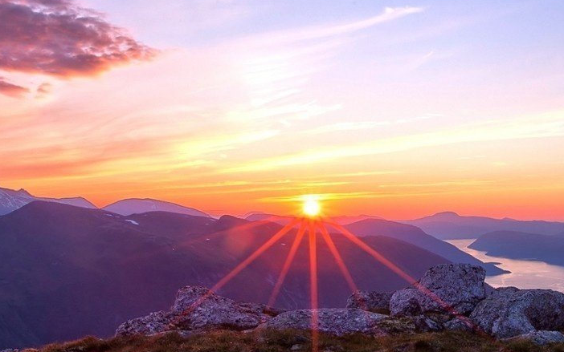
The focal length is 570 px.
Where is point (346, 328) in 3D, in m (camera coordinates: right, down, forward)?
(3.80, 9.04, 32.11)

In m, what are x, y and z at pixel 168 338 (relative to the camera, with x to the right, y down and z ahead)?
(-5.78, 8.58, 28.89)

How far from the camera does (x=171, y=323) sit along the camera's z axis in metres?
36.1

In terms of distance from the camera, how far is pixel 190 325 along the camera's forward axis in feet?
115

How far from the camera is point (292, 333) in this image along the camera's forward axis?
2961 cm

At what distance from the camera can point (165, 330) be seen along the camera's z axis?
33148mm

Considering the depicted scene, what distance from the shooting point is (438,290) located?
3814 centimetres

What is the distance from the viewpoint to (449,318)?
34041mm

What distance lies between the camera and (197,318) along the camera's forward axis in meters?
35.9

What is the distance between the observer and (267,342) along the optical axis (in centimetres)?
2829

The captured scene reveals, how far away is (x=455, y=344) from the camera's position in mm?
26670
